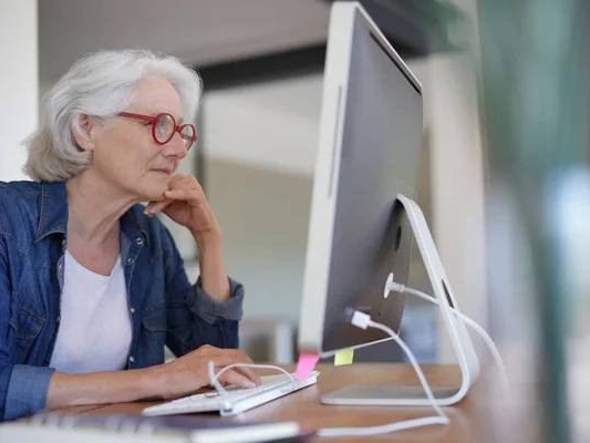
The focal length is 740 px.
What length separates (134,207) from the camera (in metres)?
1.77

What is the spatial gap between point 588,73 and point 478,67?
32mm

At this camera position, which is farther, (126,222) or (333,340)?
(126,222)

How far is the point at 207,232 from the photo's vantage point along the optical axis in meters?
1.70

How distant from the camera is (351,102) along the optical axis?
82 centimetres

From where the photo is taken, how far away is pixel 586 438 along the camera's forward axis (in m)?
0.27

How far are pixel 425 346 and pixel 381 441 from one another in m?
4.24

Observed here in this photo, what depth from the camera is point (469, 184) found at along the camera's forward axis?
252 millimetres

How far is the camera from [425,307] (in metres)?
4.94

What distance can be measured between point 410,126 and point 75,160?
80 centimetres

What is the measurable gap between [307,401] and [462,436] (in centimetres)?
34

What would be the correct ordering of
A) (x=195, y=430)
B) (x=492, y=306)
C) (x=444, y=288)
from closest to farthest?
(x=492, y=306), (x=195, y=430), (x=444, y=288)

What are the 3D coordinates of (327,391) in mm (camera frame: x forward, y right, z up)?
(1208, 53, -279)

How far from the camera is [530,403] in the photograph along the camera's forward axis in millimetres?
224

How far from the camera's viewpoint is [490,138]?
0.73ft

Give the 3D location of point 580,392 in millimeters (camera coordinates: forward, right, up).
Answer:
(233, 90, -54)

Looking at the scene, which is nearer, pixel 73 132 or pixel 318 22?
pixel 73 132

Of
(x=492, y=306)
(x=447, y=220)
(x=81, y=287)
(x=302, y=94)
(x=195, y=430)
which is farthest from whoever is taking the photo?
(x=302, y=94)

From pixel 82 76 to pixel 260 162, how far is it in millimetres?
4463

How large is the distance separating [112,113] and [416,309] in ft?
12.1

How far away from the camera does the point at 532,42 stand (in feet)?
0.70

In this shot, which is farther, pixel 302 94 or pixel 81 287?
pixel 302 94

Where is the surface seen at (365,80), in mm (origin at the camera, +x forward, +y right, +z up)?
(868, 83, 166)
